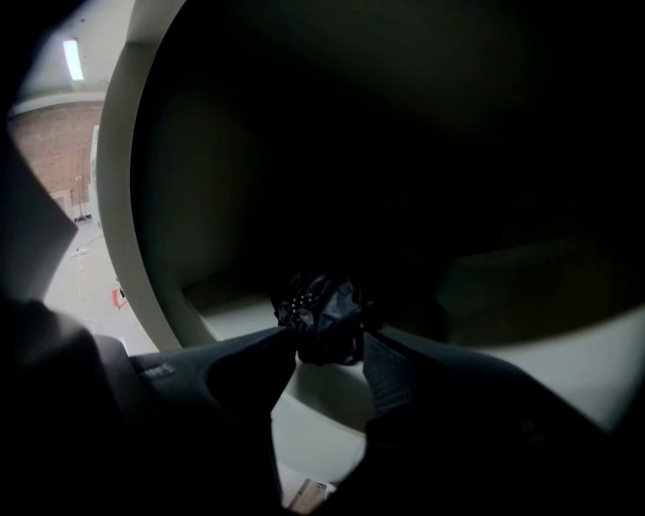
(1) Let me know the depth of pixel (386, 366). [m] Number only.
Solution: 0.066
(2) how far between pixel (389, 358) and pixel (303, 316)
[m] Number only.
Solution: 0.060
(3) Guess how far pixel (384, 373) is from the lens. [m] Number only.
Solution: 0.068
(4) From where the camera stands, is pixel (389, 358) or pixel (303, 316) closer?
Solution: pixel (389, 358)
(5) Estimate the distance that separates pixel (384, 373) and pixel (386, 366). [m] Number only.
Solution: 0.007
